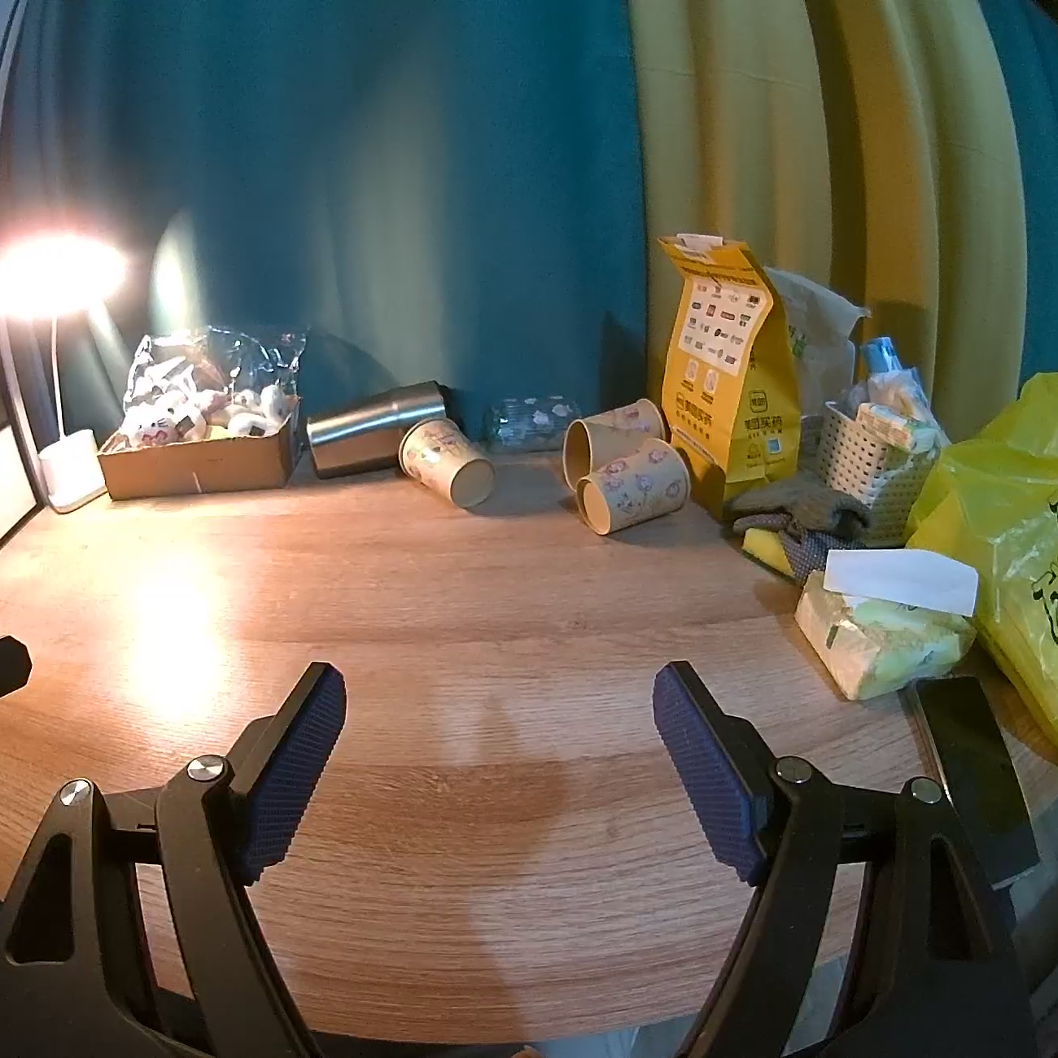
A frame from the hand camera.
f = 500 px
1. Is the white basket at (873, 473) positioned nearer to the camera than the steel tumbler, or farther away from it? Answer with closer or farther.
Closer
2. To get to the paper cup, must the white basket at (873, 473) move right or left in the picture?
Left
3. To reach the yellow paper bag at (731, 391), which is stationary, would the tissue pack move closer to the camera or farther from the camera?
Farther
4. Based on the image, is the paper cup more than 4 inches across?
No
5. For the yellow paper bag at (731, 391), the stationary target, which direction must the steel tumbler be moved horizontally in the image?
Right
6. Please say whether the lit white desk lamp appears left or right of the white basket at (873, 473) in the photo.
Left
